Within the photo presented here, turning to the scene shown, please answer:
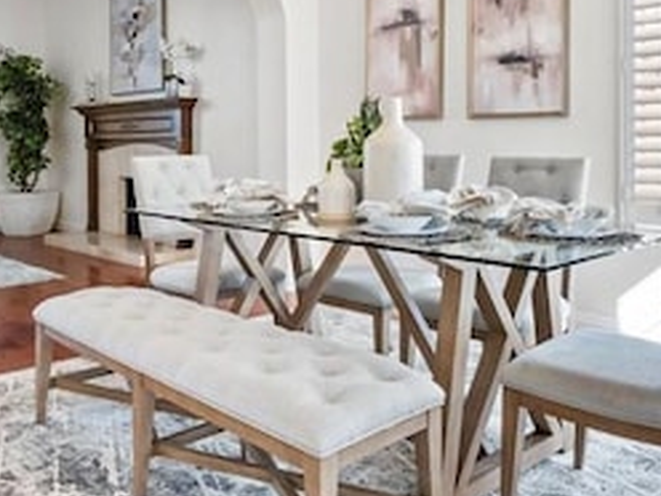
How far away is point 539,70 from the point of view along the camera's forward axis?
379 cm

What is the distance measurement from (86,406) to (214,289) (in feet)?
2.09

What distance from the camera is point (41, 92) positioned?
287 inches

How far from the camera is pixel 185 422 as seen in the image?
2684 millimetres

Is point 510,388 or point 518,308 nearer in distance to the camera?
point 510,388

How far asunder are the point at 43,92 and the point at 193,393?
640 centimetres

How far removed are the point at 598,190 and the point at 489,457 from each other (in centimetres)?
189

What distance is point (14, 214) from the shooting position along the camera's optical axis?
23.6 feet

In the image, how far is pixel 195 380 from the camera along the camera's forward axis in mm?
1810

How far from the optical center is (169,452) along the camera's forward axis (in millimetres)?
2166

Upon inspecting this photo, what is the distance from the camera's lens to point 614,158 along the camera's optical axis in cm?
357

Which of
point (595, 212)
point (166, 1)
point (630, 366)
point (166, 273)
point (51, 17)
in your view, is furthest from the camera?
point (51, 17)

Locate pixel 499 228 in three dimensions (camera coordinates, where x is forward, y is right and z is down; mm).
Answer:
(2225, 515, -74)

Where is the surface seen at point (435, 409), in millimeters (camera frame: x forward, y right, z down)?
(1752, 243, 359)

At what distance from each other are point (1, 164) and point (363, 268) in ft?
18.7

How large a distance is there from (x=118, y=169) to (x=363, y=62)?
317 centimetres

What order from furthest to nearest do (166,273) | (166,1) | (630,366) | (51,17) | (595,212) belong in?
1. (51,17)
2. (166,1)
3. (166,273)
4. (595,212)
5. (630,366)

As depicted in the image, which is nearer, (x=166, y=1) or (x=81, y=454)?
(x=81, y=454)

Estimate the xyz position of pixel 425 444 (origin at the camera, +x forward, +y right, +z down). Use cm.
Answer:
(183, 23, 46)

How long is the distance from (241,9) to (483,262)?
455cm

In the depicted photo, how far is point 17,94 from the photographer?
7.21 meters

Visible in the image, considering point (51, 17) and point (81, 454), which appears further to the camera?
point (51, 17)

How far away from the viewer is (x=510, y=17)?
3870mm
